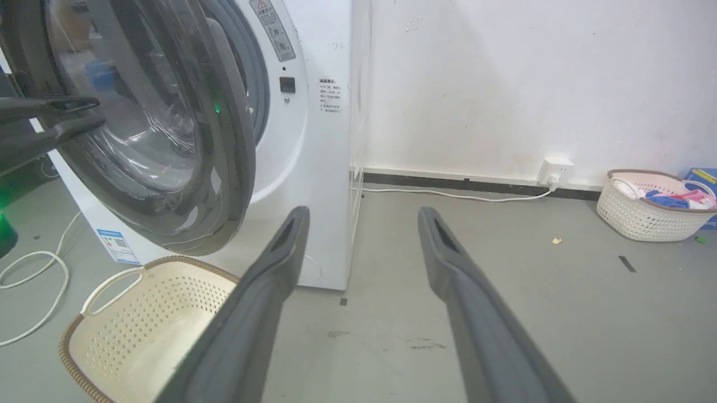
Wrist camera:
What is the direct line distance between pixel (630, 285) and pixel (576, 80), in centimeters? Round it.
About 61 cm

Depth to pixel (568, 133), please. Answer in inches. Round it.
About 36 in

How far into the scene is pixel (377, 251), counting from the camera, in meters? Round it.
About 0.80 m

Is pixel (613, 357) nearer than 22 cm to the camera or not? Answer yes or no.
No

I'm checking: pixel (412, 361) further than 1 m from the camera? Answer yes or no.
No

